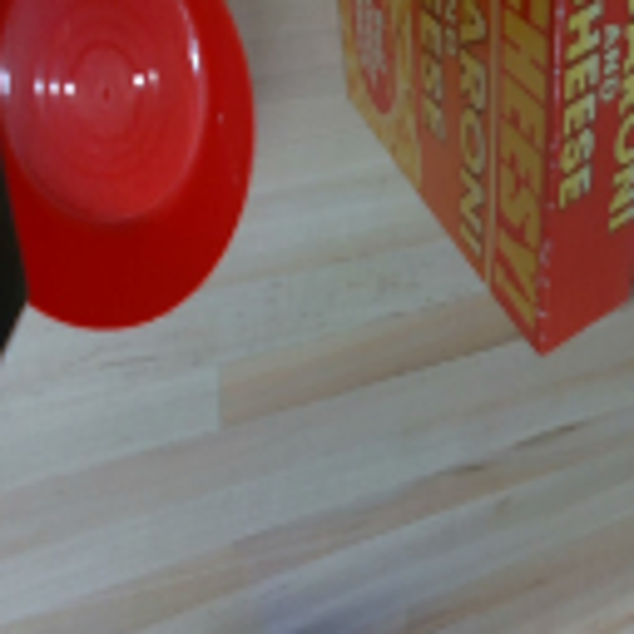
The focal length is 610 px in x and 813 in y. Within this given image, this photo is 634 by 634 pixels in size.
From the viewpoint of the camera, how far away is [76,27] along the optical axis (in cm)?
25.8

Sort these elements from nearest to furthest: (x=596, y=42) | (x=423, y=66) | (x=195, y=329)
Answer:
1. (x=596, y=42)
2. (x=423, y=66)
3. (x=195, y=329)

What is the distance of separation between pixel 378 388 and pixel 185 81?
0.622ft

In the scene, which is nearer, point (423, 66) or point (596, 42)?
point (596, 42)

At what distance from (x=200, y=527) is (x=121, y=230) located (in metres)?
0.159

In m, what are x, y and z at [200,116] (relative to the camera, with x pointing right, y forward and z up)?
(-0.054, 0.284, 0.069)

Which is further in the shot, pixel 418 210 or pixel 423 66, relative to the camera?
pixel 418 210

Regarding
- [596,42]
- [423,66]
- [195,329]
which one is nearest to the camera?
[596,42]

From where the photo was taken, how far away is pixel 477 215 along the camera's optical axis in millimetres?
216

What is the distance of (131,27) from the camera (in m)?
0.266

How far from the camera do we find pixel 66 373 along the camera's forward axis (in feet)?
1.030

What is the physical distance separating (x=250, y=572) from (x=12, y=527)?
5.90 inches

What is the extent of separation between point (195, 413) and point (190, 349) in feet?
0.107

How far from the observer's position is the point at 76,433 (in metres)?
0.328

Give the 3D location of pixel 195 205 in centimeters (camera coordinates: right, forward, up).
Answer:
(-5.7, 28.7, 3.9)

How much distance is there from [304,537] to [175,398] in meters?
0.132

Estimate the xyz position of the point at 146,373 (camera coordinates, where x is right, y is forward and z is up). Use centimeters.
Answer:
(-9.2, 33.0, -2.4)

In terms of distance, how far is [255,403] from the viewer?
36.2 cm

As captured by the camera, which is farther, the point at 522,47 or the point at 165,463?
the point at 165,463

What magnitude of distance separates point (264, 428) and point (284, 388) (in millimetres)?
23

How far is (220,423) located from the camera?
1.177 feet

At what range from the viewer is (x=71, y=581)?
1.193 feet

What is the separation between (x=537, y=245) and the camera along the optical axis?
18.7 cm
